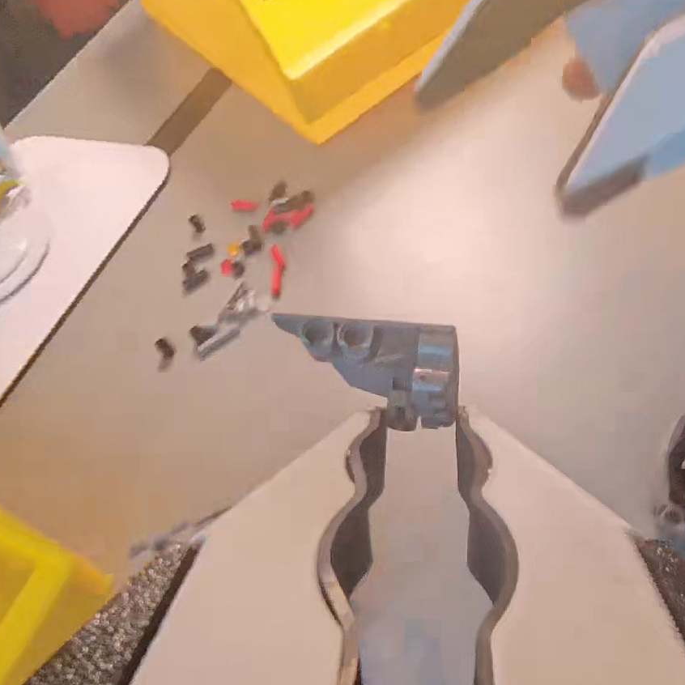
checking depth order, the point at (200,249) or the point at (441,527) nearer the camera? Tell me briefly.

Looks like the point at (441,527).

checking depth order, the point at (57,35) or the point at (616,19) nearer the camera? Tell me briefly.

Looks like the point at (616,19).

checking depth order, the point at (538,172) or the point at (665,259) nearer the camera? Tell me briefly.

Looks like the point at (665,259).

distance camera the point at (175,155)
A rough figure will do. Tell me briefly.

About 49 cm.

